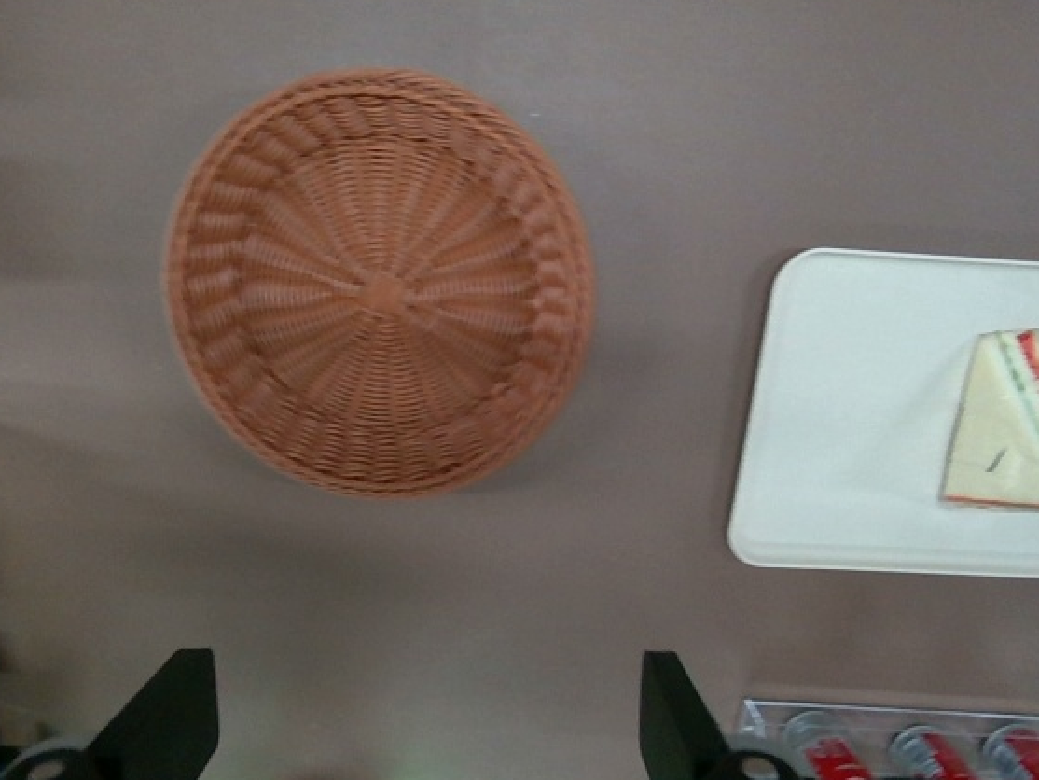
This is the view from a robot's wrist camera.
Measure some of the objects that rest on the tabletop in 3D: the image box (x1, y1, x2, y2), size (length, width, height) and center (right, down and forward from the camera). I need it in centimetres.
- brown wicker basket: [166, 69, 593, 496], [28.1, 28.0, 6.1], [-9.6, -6.8, 51.9] cm

